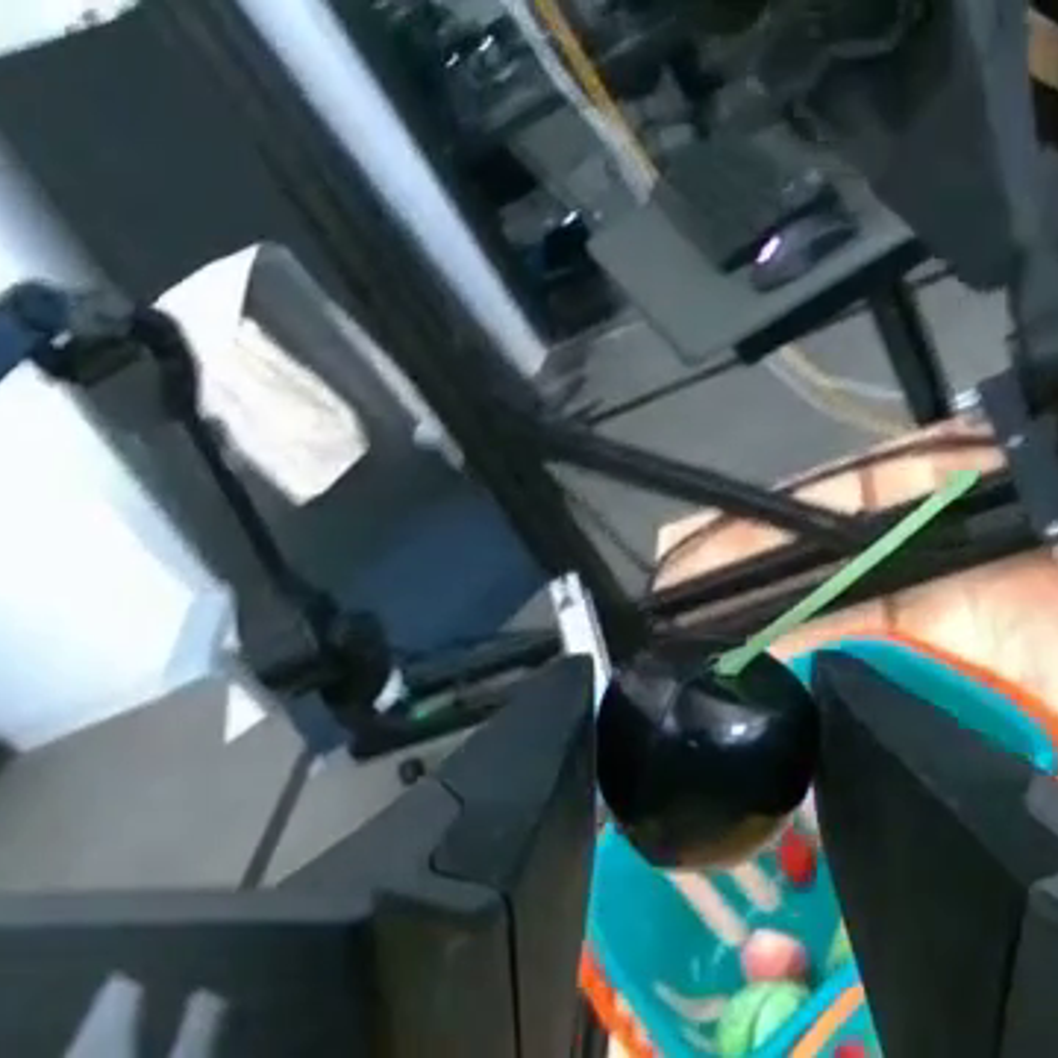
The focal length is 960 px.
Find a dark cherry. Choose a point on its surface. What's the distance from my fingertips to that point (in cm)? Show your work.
Where the fingertips would meet: at (716, 692), depth ≈ 10.9 cm
Dark cherry: at (706, 736), depth ≈ 9.5 cm
Ahead = object depth - fingertip depth = 9.5 - 10.9 = -1.4 cm
Right of the fingertips ≈ -0.2 cm
Down from the fingertips ≈ 0.2 cm
Total distance = √(ahead² + right² + down²) = √((-1.4)² + (-0.2)² + 0.2²) = 1.4 cm
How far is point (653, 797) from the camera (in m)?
0.097
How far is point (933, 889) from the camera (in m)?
0.071
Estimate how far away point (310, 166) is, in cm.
53.1
